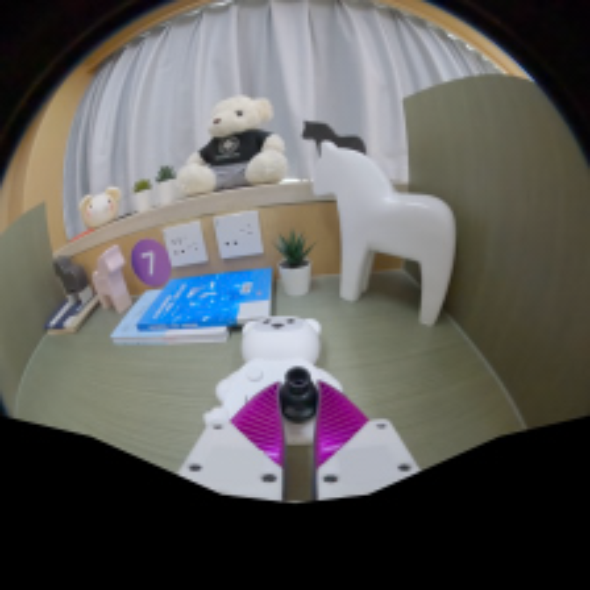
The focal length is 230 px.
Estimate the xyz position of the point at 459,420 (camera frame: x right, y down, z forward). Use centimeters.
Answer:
(17.7, 13.6, 16.9)

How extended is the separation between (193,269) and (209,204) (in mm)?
144

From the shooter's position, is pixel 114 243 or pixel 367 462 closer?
pixel 367 462

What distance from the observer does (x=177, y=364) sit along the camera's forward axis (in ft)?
0.919

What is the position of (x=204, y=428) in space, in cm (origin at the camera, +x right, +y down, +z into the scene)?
(-9.6, 14.1, 19.9)

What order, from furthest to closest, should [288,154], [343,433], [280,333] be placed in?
1. [288,154]
2. [280,333]
3. [343,433]

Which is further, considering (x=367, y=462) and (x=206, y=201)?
(x=206, y=201)

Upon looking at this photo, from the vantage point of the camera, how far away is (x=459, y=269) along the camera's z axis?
284 millimetres

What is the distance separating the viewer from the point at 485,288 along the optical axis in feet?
0.741

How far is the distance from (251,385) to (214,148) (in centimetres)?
47.6

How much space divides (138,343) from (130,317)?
0.082 metres

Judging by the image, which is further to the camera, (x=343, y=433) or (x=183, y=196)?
(x=183, y=196)

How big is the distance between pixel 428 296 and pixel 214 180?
46.1 centimetres

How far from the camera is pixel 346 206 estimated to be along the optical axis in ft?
1.043

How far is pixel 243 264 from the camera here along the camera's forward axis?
45.6cm

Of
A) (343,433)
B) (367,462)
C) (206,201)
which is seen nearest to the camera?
(367,462)

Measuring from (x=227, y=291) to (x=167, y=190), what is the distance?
30.8 centimetres

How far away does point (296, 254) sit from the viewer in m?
0.390

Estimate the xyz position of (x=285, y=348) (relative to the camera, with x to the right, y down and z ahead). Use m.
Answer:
(-0.010, 0.055, 0.226)

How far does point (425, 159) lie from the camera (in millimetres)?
305

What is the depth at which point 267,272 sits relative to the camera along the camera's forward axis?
1.459 ft

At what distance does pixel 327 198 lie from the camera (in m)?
0.400
